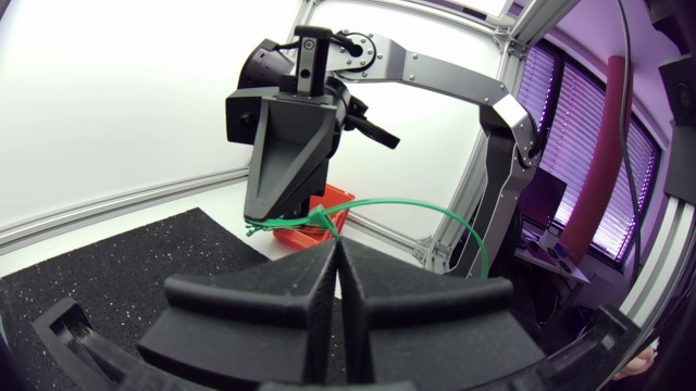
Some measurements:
distance camera the spot at pixel <219, 185>
Answer: 748 millimetres
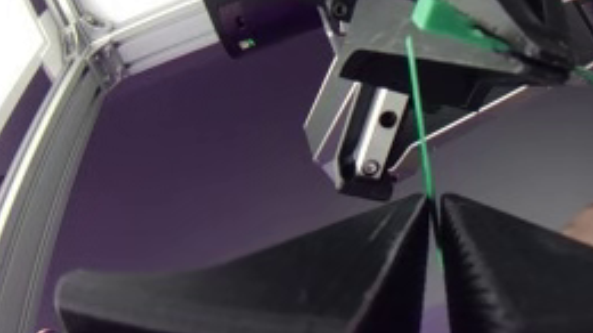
distance camera the spot at pixel <1, 28>
Answer: 610 millimetres
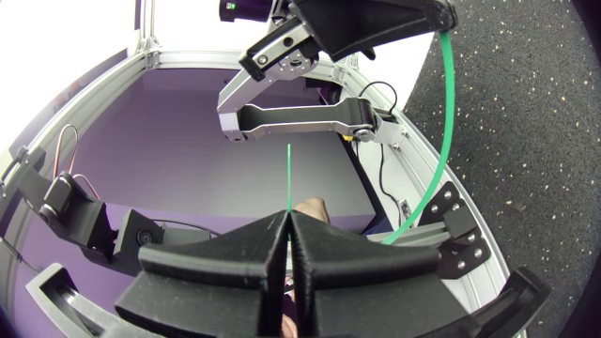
distance camera the spot at pixel <409, 199>
Answer: 435 millimetres
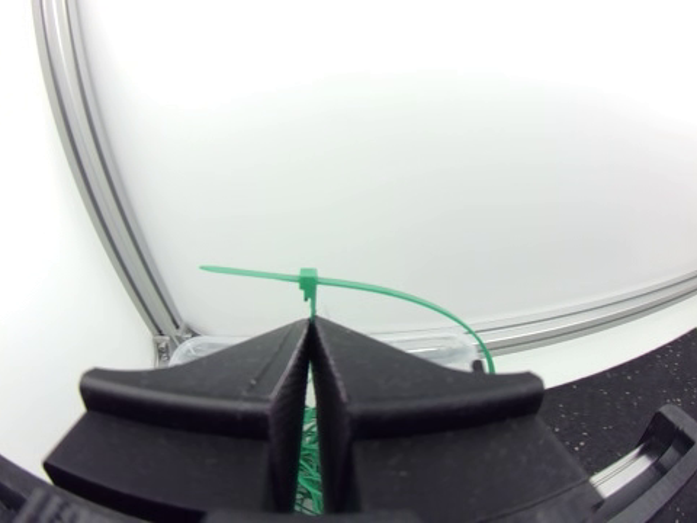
distance camera the spot at pixel <384, 69>
Answer: 269 millimetres
